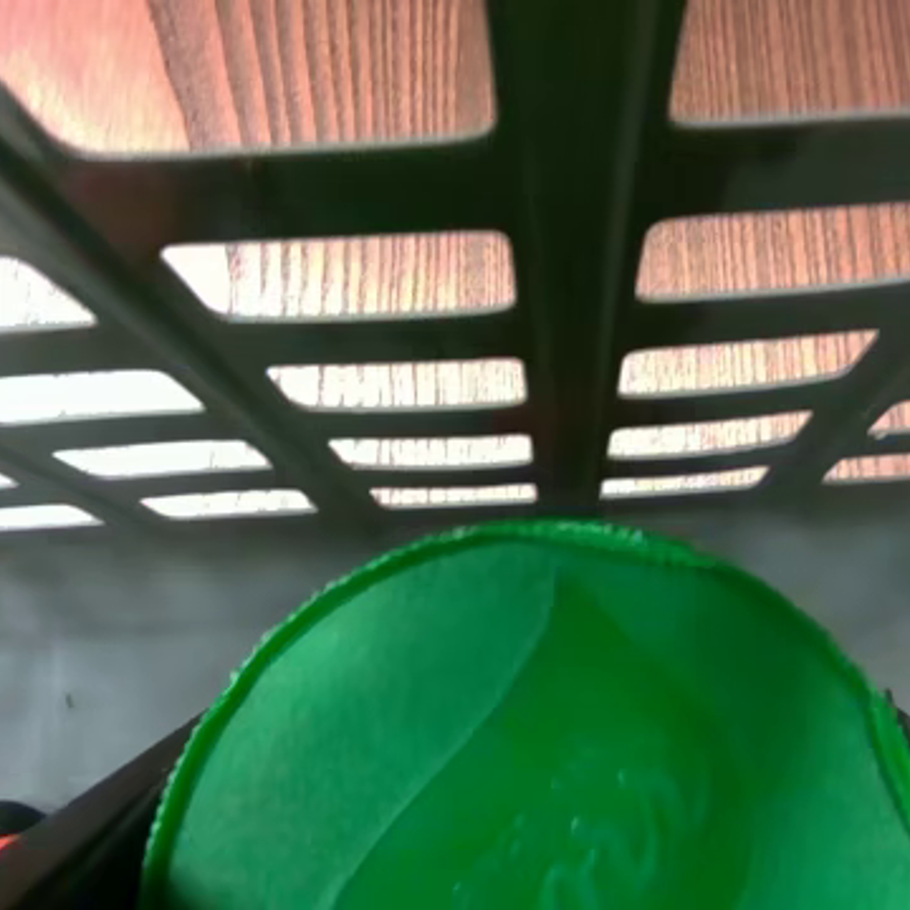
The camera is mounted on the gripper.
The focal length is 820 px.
Need to align with the green lid: what's my horizontal and vertical correction? Report lengths in mm. Right by 1 millimeter and up by 26 millimeters
Depth of the green lid from the viewer? Report lengths in mm. 63 millimeters
